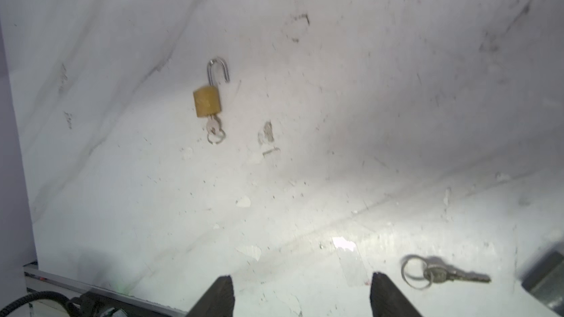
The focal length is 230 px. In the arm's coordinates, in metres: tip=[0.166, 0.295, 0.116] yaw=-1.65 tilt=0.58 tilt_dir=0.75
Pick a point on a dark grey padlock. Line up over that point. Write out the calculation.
Dark grey padlock: pixel (562, 285)
Spot straight below the gripper: (350, 213)
Error right in the picture ≈ 0.122 m
Error up in the picture ≈ -0.021 m
Picture right, in the arm's axes = (cos(yaw), sin(yaw)) = (cos(-1.65), sin(-1.65)) = (-0.079, -0.997)
Picture up, in the arm's axes = (-sin(yaw), cos(yaw)) = (0.997, -0.079)
Move = error right × picture right + error up × picture up = 0.122 × (-0.079, -0.997) + (-0.021) × (0.997, -0.079) = (-0.031, -0.120) m
New position = tip + move = (0.166, 0.295) + (-0.031, -0.120) = (0.135, 0.175) m
Length of the move = √((-0.031)² + (-0.120)²) = 0.124 m
Lined up to begin with (within 0.02 m)? 0.124 ≥ 0.02, so no
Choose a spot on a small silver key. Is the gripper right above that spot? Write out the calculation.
Small silver key: pixel (436, 274)
Spot straight below the gripper: (350, 213)
Error right in the picture ≈ 0.062 m
Error up in the picture ≈ -0.034 m
Picture right, in the arm's axes = (cos(yaw), sin(yaw)) = (cos(-1.65), sin(-1.65)) = (-0.079, -0.997)
Picture up, in the arm's axes = (-sin(yaw), cos(yaw)) = (0.997, -0.079)
Move = error right × picture right + error up × picture up = 0.062 × (-0.079, -0.997) + (-0.034) × (0.997, -0.079) = (-0.039, -0.059) m
New position = tip + move = (0.166, 0.295) + (-0.039, -0.059) = (0.127, 0.236) m
Length of the move = √((-0.039)² + (-0.059)²) = 0.071 m
Lined up (within 0.02 m)? 0.071 ≥ 0.02, so no
